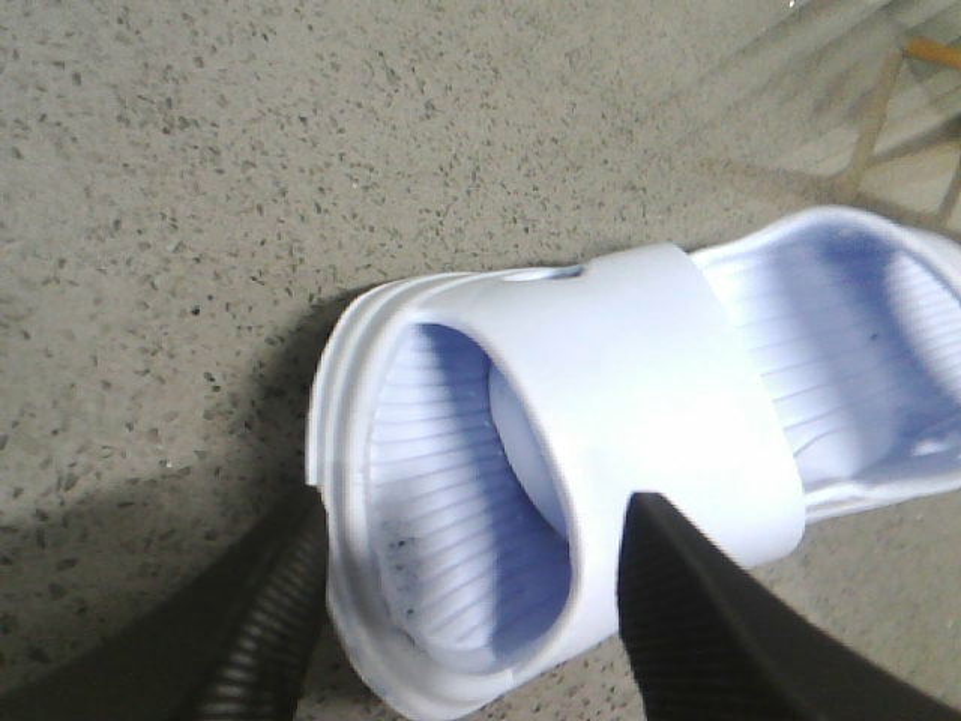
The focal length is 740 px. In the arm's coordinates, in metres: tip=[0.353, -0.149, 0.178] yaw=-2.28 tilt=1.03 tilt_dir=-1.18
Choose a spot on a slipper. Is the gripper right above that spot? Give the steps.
Slipper: at (428, 413)
Where the gripper would land: (361, 574)
Gap right in the picture ≈ 0.016 m
Gap up in the picture ≈ 0.038 m
Picture right, in the arm's axes = (cos(yaw), sin(yaw)) = (cos(-2.28), sin(-2.28)) = (-0.651, -0.759)
Picture up, in the arm's axes = (-sin(yaw), cos(yaw)) = (0.759, -0.651)
Move = gap right × picture right + gap up × picture up = 0.016 × (-0.651, -0.759) + 0.038 × (0.759, -0.651) = (0.018, -0.037) m
Goal = tip + move = (0.353, -0.149) + (0.018, -0.037) = (0.371, -0.186) m
Length of the move = √(0.018² + (-0.037)²) = 0.041 m
Lined up (within 0.02 m)? 0.041 ≥ 0.02, so no
